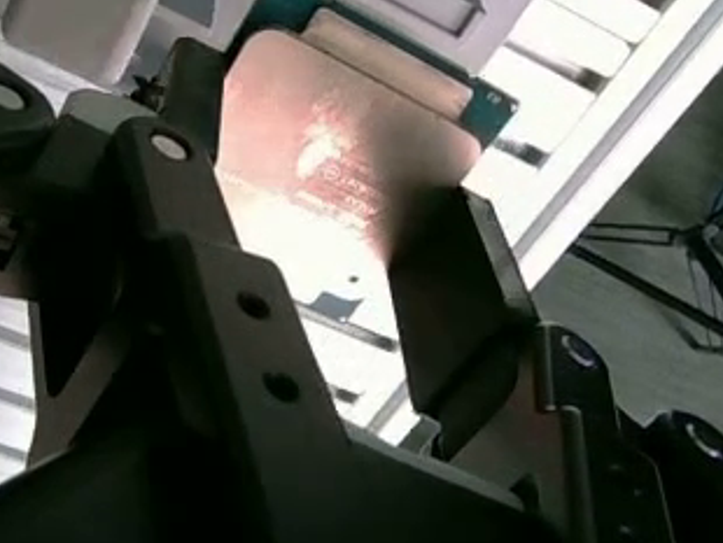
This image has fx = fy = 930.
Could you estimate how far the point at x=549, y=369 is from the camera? Roughly 11.4 cm from the viewpoint.
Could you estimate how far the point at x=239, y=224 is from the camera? Roughly 15.1 cm from the viewpoint.
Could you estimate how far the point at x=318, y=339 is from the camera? Roughly 45.5 cm from the viewpoint.
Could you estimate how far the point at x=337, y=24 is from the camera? Roughly 13.4 cm from the viewpoint.
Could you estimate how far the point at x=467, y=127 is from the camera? Roughly 14.6 cm from the viewpoint.
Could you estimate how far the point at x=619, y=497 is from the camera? Roughly 9.2 cm from the viewpoint.
